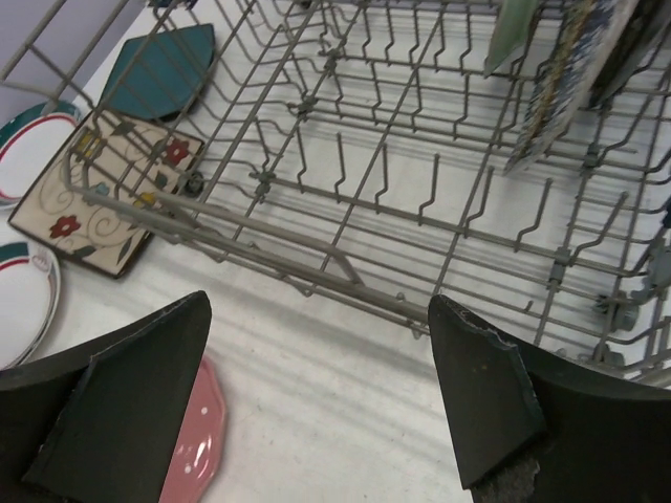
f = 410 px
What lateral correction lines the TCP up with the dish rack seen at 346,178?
right: 16 millimetres
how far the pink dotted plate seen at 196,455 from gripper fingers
311 millimetres
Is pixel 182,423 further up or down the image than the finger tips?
down
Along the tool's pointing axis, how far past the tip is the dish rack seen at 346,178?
285 millimetres
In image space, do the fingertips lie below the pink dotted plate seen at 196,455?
no
